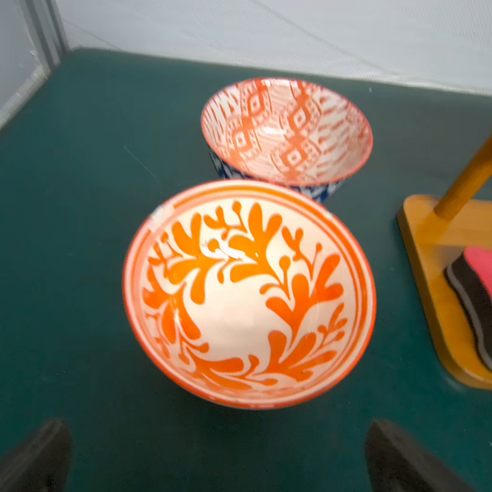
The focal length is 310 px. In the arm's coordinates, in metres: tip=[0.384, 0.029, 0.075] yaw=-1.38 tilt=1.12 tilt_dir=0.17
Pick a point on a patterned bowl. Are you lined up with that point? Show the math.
Patterned bowl: at (249, 282)
Going straight down, the gripper lands at: (214, 468)
Error right in the picture: about 0.020 m
Error up in the picture: about 0.089 m
Picture right, in the arm's axes = (cos(yaw), sin(yaw)) = (cos(-1.38), sin(-1.38)) = (0.190, -0.982)
Picture up, in the arm's axes = (-sin(yaw), cos(yaw)) = (0.982, 0.190)
Move = error right * picture right + error up * picture up = 0.020 * (0.190, -0.982) + 0.089 * (0.982, 0.190) = (0.091, -0.003) m
New position = tip + move = (0.384, 0.029) + (0.091, -0.003) = (0.475, 0.026) m
Length of the move = sqrt(0.091^2 + (-0.003)^2) = 0.091 m
Lined up (within 0.02 m)? 0.091 >= 0.02, so no
